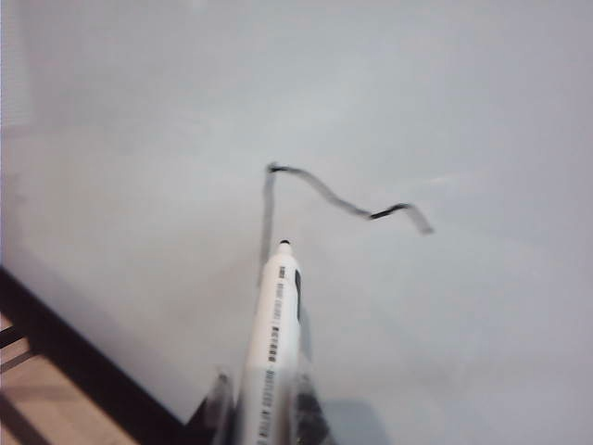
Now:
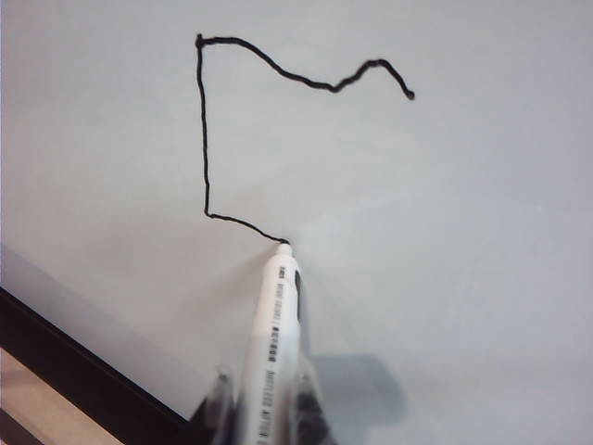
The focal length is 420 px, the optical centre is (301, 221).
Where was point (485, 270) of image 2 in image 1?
[479, 360]
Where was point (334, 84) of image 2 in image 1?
[373, 213]
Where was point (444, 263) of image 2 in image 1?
[449, 351]
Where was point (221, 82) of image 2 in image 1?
[287, 197]
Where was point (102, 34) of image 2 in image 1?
[197, 147]
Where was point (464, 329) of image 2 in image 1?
[462, 403]
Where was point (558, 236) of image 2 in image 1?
[532, 344]
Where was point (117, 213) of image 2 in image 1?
[184, 275]
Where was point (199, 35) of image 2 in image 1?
[274, 163]
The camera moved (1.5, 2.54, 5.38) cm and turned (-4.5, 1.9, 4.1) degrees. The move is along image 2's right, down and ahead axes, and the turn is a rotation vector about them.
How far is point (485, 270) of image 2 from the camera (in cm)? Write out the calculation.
In image 1: (479, 360)
Lens distortion: small
With the camera's turn undone = (479, 360) rotated by (4.5, -1.9, -4.1) degrees = (467, 311)
Shift in y = 311 - 270 = 41 px
Pixels from centre = 311 - 221 = 90 px
Depth = (focal length · move down - pixels from centre · move ahead) / shift = (420 · 2.54 - 90 · 5.38) / 41 = (1066.8 - 484.2) / 41 = 582.6 / 41 = 14.2 cm
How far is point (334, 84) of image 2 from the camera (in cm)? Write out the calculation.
In image 1: (373, 213)
Lens distortion: small
With the camera's turn undone = (373, 213) rotated by (4.5, -1.9, -4.1) degrees = (357, 175)
Shift in y = 175 - 84 = 91 px
Pixels from centre = 175 - 221 = -46 px
Depth = (focal length · move down - pixels from centre · move ahead) / shift = (420 · 2.54 - (-46) · 5.38) / 91 = (1066.8 - (-247.48)) / 91 = 1314.28 / 91 = 14.4 cm
